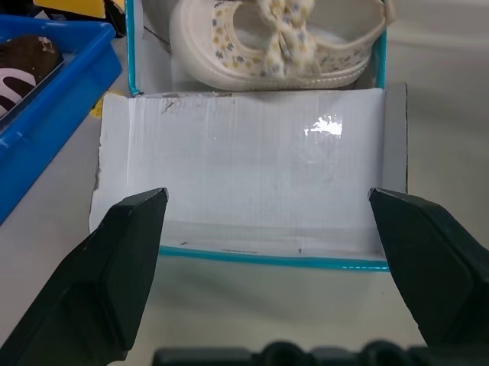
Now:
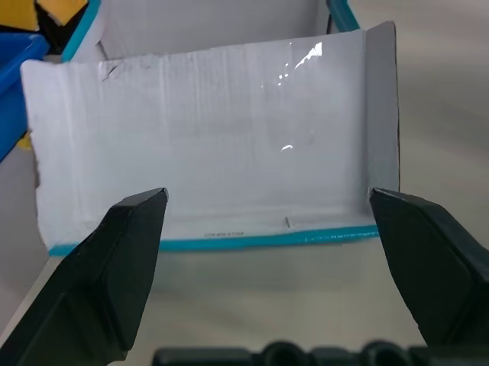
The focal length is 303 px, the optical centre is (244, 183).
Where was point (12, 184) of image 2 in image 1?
[87, 144]
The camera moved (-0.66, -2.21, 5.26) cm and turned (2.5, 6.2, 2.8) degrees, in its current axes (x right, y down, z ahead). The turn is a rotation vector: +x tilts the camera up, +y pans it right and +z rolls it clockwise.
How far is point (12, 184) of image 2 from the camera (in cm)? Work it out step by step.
Match in image 1: (87, 144)
Lens distortion: small
With the camera's turn undone = (87, 144) rotated by (-2.5, -6.2, -2.8) degrees = (42, 164)
Shift in x = 42 − 12 = 30 px
Pixels from centre = 42 − 244 = -202 px
Depth = (focal length × move right − pixels from centre × move ahead) / shift = (303 × (-0.66) − (-202) × 5.26) / 30 = (-199.98 − (-1062.52)) / 30 = 862.54 / 30 = 28.8 cm
